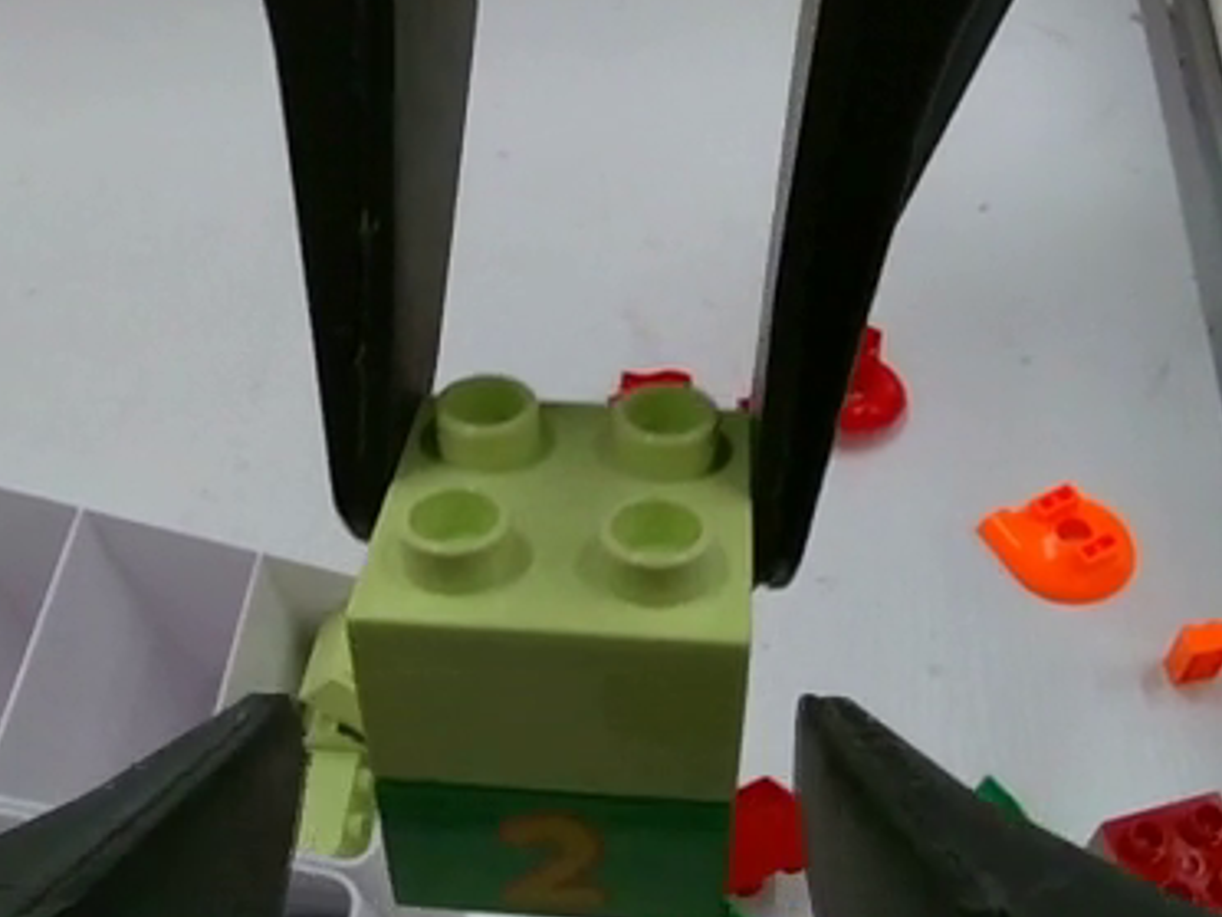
> Grasp planning: width of the lime green brick at <553, 599>?
A) 3.1 cm
B) 1.8 cm
C) 9.0 cm
D) 5.3 cm
A
> In this picture, how far from the camera is the lime green brick at <553, 599>?
A) 1.3 cm
B) 2.6 cm
C) 5.2 cm
D) 10.1 cm
D
